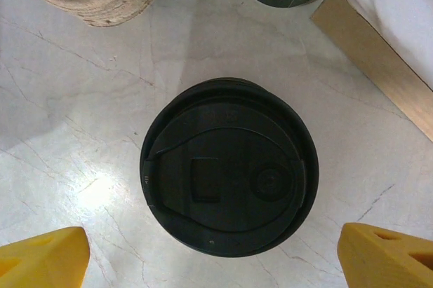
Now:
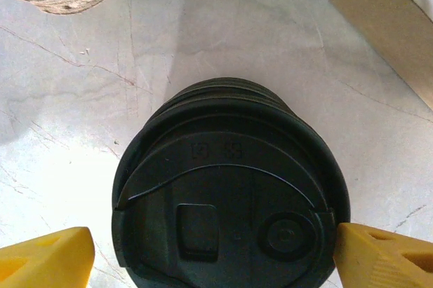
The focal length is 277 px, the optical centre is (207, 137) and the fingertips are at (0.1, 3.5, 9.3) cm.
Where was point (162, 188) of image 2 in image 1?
[180, 145]
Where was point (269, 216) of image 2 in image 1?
[258, 166]
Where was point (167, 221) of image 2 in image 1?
[183, 170]
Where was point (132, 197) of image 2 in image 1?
[159, 151]
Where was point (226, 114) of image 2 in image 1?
[227, 94]
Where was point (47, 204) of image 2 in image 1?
[74, 187]
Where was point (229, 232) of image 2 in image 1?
[229, 178]
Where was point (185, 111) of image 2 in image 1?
[197, 92]
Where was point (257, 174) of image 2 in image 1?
[249, 134]
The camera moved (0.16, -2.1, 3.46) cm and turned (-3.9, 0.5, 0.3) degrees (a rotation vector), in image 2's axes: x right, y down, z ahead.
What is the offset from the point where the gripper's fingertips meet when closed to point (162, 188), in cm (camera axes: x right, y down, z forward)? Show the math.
Match in image 1: (180, 145)
Lens distortion: small
Without the rotation = (180, 145) rotated by (3.9, -0.5, -0.3) degrees = (178, 126)
Parallax in y = 126 - 188 = -62 px
Pixels from centre = 126 - 137 = -11 px
Depth = (focal length × move down - pixels from centre × move ahead) / parallax = (277 × (-2.1) - (-11) × 3.46) / (-62) = (-581.7 - (-38.06)) / (-62) = -543.64 / (-62) = 8.8 cm
Right of the camera = (x - centre x) × depth / focal length = (162 - 207) × 8.8 / 277 = -1.4 cm
Down from the camera = (y - centre y) × depth / focal length = (188 - 137) × 8.8 / 277 = 1.6 cm
Offset = (right, down, depth) - fingertips = (-1.4, 1.6, 8.8) - (0.1, 3.5, 9.3) = (-1.5, -1.9, -0.5) cm
Would closing now pinch that exact spot? no
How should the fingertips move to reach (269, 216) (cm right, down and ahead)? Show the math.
Match in image 1: (258, 166)
Lens distortion: small
Without the rotation = (258, 166) rotated by (3.9, -0.5, -0.3) degrees = (255, 147)
Parallax in y = 147 - 216 = -69 px
Pixels from centre = 147 - 137 = 10 px
Depth = (focal length × move down - pixels from centre × move ahead) / parallax = (277 × (-2.1) - 10 × 3.46) / (-69) = (-581.7 - 34.6) / (-69) = -616.3 / (-69) = 8.9 cm
Right of the camera = (x - centre x) × depth / focal length = (269 - 207) × 8.9 / 277 = 2.0 cm
Down from the camera = (y - centre y) × depth / focal length = (216 - 137) × 8.9 / 277 = 2.5 cm
Offset = (right, down, depth) - fingertips = (2.0, 2.5, 8.9) - (0.1, 3.5, 9.3) = (1.9, -1.0, -0.4) cm
Would closing now pinch that exact spot? yes
